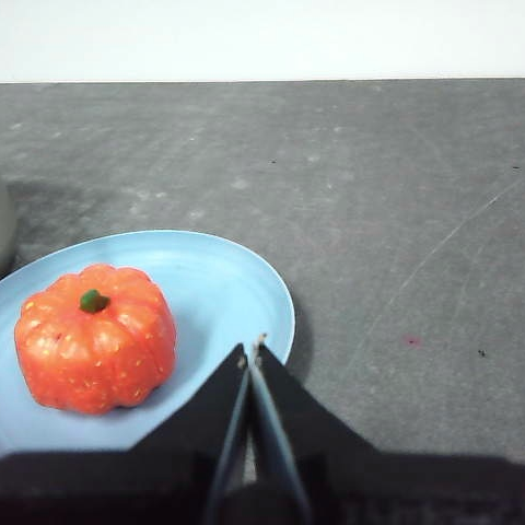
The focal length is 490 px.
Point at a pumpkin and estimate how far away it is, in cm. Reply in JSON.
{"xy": [94, 334], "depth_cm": 23.2}
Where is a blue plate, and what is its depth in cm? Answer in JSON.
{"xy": [225, 295], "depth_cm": 32.6}
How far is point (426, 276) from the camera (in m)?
0.335
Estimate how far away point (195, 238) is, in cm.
35.5
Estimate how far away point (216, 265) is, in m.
0.344
